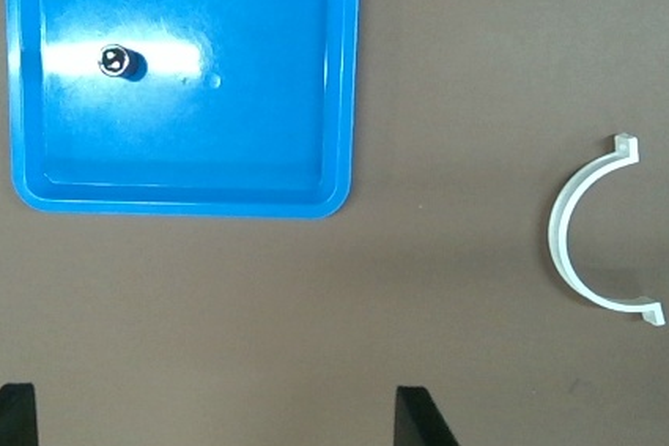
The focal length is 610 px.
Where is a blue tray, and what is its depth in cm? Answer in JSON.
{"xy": [180, 65], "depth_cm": 60.9}
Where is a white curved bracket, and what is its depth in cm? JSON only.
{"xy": [624, 155], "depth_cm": 58.9}
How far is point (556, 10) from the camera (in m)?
0.594
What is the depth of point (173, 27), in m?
0.604
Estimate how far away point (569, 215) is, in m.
0.592
